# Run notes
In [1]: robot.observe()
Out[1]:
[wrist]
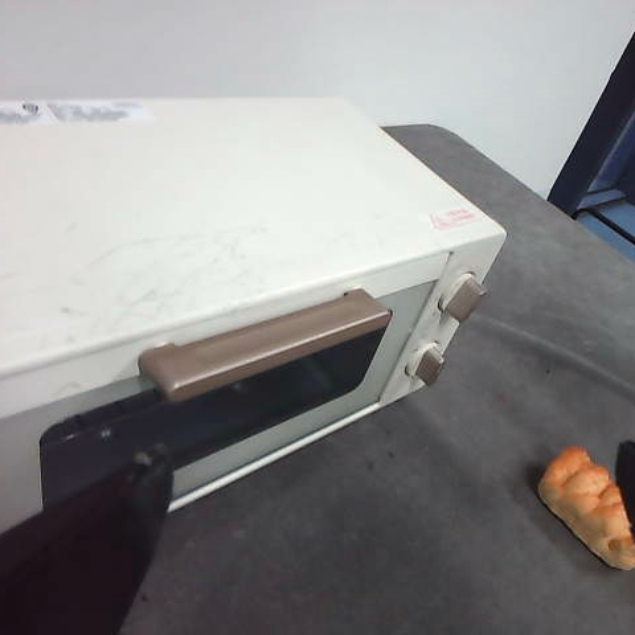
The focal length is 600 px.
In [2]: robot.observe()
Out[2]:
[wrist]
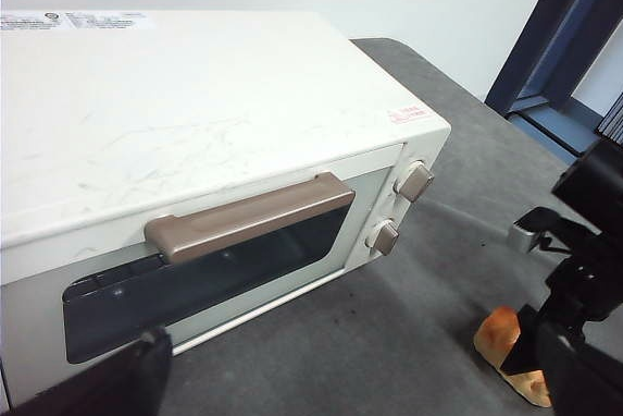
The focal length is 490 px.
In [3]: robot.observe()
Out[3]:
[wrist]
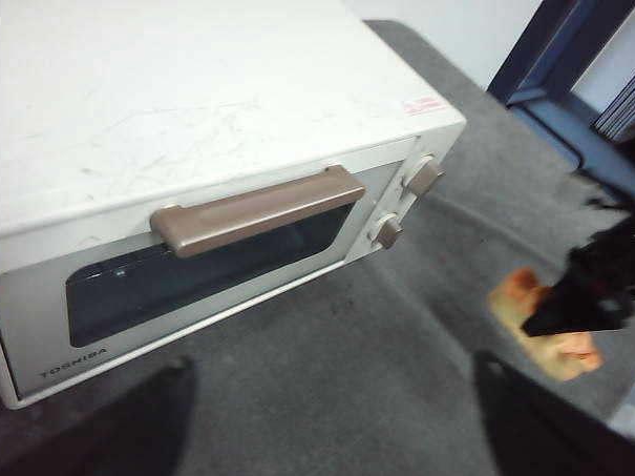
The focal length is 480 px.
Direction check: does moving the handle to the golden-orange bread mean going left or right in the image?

right

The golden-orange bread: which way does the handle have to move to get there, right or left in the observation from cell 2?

right

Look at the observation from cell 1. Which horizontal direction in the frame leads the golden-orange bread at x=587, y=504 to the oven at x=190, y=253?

left

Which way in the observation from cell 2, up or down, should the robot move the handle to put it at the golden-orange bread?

down

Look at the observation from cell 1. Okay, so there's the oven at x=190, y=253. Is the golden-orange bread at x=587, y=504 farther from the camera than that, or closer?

farther

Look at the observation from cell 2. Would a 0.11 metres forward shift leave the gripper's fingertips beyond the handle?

No.

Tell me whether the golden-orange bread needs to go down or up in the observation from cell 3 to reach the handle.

up

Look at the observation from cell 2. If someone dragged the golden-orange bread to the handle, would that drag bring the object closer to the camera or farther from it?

closer

